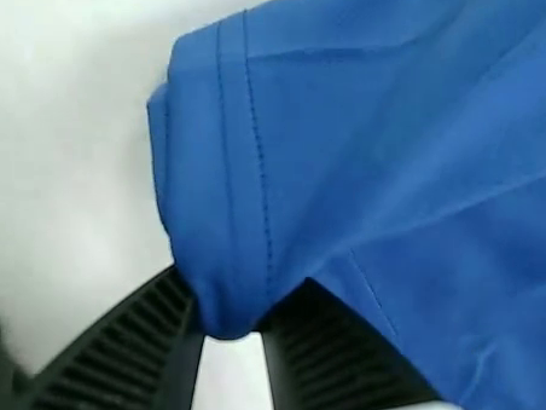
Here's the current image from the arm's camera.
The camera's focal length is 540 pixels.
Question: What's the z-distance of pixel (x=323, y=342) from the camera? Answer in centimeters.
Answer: 9.9 cm

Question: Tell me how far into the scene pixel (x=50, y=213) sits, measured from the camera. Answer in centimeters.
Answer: 17.9 cm

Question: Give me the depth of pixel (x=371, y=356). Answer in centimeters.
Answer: 9.4 cm

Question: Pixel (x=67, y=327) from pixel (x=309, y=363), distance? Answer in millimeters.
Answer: 129 mm

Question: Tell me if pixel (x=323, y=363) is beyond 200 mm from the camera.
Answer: no

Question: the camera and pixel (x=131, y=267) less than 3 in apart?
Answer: no

